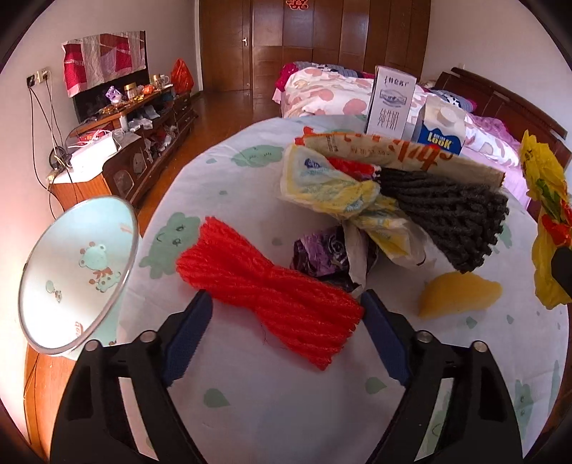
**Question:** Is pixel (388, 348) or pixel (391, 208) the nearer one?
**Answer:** Pixel (388, 348)

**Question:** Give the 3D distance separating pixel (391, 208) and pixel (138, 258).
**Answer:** About 0.193 m

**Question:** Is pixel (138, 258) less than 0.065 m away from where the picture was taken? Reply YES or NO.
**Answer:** NO

